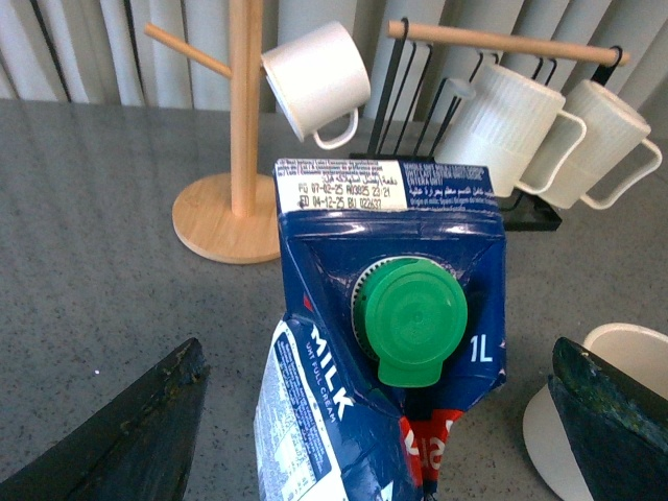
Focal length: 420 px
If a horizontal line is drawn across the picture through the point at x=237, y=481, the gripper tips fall above it.
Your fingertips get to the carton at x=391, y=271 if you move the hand 0.6 centimeters to the right, 1.3 centimeters up and 1.3 centimeters forward.
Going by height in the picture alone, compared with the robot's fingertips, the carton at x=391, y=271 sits higher.
